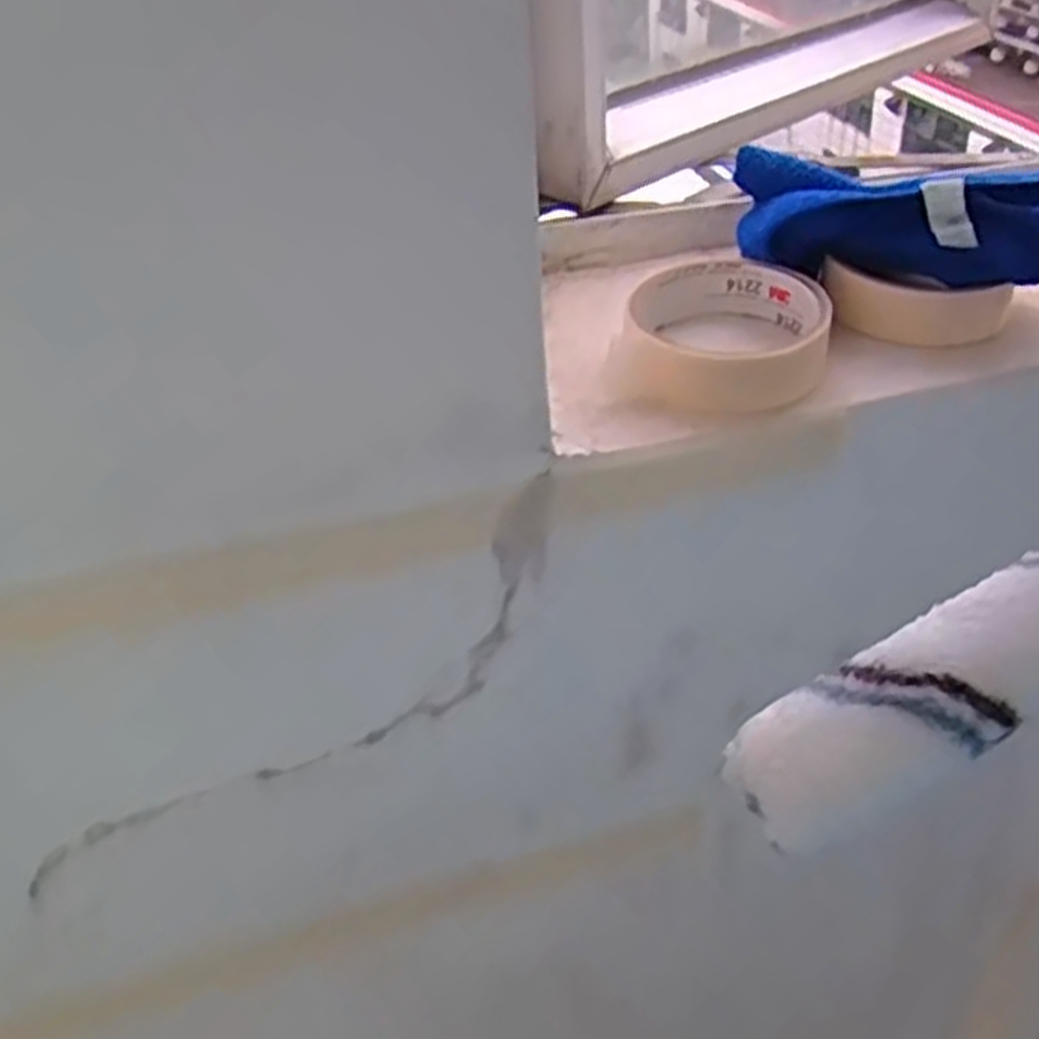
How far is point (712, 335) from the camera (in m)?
0.438
